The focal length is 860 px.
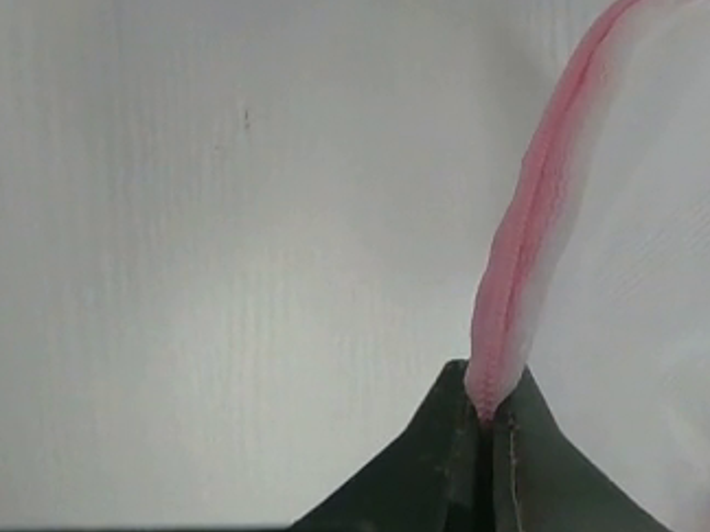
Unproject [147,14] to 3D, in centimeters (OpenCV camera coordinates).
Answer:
(-6.1, -7.5, 26.7)

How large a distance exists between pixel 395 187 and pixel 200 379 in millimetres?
93

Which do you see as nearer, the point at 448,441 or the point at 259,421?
the point at 448,441

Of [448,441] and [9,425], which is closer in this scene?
[448,441]

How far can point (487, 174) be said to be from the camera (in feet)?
0.972

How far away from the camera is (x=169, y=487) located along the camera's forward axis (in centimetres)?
31.0

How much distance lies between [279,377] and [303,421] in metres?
0.019

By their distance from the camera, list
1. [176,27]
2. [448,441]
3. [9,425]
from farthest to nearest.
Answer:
[9,425], [176,27], [448,441]

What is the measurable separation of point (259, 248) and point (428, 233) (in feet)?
0.188

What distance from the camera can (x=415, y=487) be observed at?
0.089 m

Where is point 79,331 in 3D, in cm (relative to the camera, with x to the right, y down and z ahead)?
(-8.7, 2.1, 29.0)

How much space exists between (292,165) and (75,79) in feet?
0.225

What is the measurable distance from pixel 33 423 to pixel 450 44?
0.606 feet

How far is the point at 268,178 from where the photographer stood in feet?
0.937

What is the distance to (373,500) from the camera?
0.086 meters

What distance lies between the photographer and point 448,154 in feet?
0.958

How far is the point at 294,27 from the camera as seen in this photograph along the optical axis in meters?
0.274

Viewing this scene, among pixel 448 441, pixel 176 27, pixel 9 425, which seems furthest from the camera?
pixel 9 425

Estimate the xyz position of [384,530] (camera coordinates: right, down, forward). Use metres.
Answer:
(0.003, 0.024, 0.077)

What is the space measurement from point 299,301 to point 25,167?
93mm

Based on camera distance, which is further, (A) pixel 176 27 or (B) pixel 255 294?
(B) pixel 255 294

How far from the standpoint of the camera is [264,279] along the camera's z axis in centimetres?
29.4

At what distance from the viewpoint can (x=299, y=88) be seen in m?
0.279
